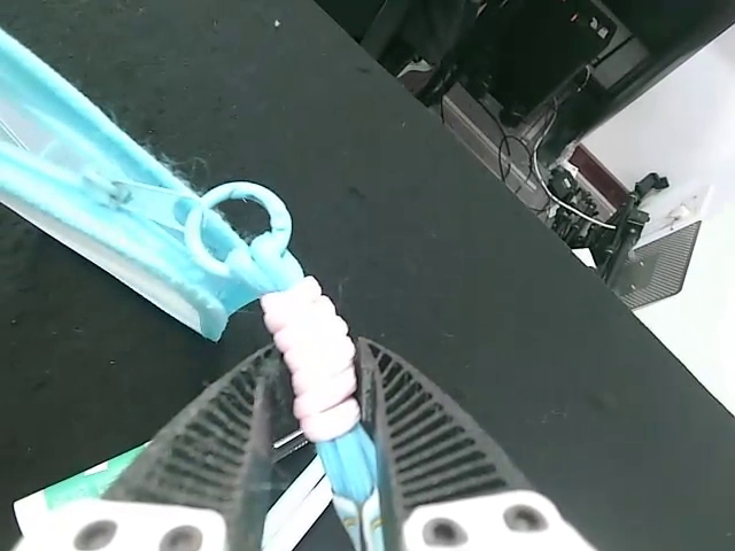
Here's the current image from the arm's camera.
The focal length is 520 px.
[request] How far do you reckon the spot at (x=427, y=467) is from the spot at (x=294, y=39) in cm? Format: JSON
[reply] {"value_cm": 42.7}
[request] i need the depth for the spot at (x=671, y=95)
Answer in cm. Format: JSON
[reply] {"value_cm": 135.8}
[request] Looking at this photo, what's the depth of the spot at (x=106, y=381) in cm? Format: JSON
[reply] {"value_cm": 28.7}
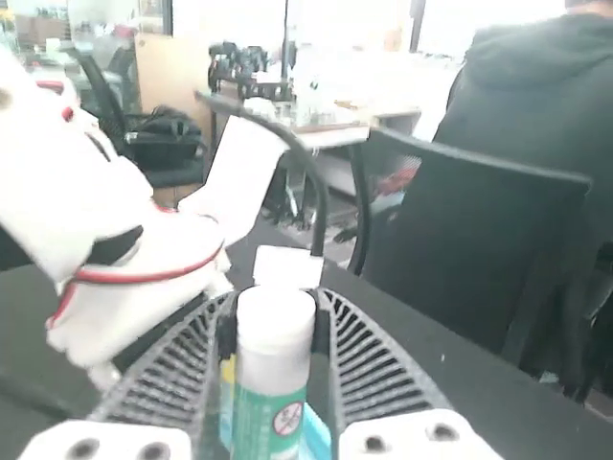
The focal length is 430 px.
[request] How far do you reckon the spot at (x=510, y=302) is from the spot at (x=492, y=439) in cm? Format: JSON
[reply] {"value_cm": 37.9}
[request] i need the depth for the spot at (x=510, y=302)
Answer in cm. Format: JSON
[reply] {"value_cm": 72.3}
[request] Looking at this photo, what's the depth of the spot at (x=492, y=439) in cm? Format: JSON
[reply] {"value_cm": 39.3}
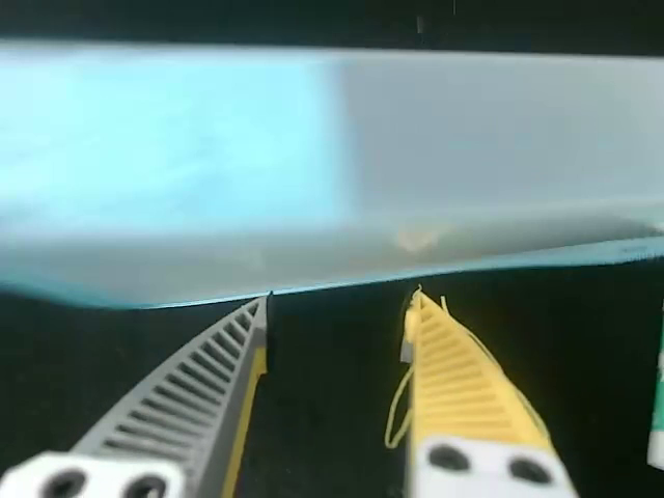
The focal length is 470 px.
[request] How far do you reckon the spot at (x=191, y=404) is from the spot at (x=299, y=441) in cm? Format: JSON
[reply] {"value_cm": 11.6}
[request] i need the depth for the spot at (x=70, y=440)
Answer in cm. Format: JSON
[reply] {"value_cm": 20.4}
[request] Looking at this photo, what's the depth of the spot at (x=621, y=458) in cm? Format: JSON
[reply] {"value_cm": 17.8}
